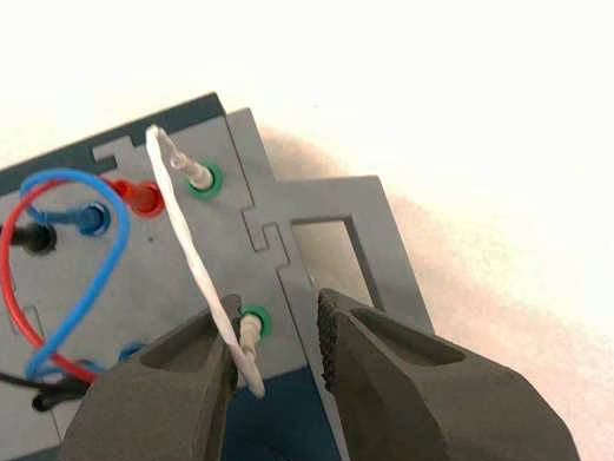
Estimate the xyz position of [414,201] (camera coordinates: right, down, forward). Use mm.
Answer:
(57, -16, 281)

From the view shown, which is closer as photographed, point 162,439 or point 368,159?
point 162,439

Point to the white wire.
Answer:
(190,250)

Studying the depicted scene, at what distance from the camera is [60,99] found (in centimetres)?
27.9

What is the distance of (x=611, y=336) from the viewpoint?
28.0 centimetres

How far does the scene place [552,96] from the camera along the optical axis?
285mm

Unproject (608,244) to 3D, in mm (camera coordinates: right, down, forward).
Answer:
(158, 7, 282)

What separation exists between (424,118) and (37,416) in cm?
23.7

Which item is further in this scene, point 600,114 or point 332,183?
point 600,114

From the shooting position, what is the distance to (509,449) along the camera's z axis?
0.075 metres

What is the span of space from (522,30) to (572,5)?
0.098ft

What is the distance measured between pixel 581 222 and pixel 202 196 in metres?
0.207

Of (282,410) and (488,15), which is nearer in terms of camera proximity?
(282,410)

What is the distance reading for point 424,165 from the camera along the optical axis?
0.924ft

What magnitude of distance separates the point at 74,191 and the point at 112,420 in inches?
5.64

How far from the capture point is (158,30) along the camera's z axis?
0.924 feet

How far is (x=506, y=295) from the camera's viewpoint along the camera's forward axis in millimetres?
280

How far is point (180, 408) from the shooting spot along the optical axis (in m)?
0.074
